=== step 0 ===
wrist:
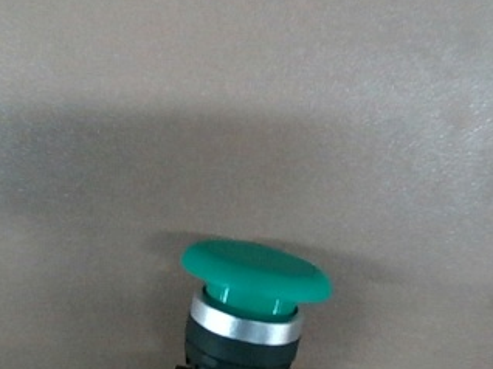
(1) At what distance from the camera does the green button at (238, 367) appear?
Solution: In this image, the depth of the green button at (238, 367) is roughly 146mm.
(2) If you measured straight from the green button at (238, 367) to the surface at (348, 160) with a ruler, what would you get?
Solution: From the green button at (238, 367) to the surface at (348, 160) it is 65mm.
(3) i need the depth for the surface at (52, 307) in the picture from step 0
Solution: From where the picture was taken, the surface at (52, 307) in the picture from step 0 is about 180mm away.
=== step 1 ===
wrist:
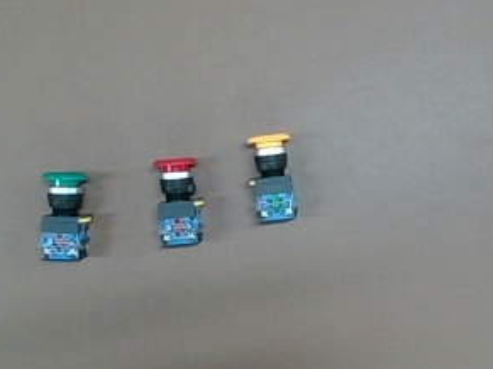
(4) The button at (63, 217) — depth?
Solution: The photo places the button at (63, 217) at a depth of 600mm.
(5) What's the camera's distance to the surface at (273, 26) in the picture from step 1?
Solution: As far as I can tell, the surface at (273, 26) in the picture from step 1 is 609mm from the camera.
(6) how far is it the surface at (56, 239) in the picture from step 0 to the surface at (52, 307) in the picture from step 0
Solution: The real-world distance between the surface at (56, 239) in the picture from step 0 and the surface at (52, 307) in the picture from step 0 is approximately 21mm.
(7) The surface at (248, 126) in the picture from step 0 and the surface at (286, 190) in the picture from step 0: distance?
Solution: Measured in 3D, the distance from the surface at (248, 126) in the picture from step 0 to the surface at (286, 190) in the picture from step 0 is 21mm.
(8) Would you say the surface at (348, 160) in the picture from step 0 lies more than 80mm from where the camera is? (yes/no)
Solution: Yes
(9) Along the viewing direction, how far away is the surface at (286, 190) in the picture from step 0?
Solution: Seen from the camera, the surface at (286, 190) in the picture from step 0 lies at a depth of 171mm.
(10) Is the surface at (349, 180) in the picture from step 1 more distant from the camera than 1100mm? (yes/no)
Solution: No
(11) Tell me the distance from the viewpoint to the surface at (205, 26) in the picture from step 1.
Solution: As far as I can tell, the surface at (205, 26) in the picture from step 1 is 615mm from the camera.
